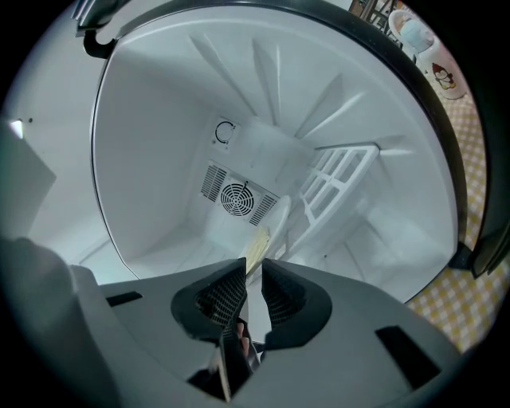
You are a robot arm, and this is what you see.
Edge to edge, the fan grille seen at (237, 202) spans 8 centimetres.
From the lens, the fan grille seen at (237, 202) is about 27 centimetres away.
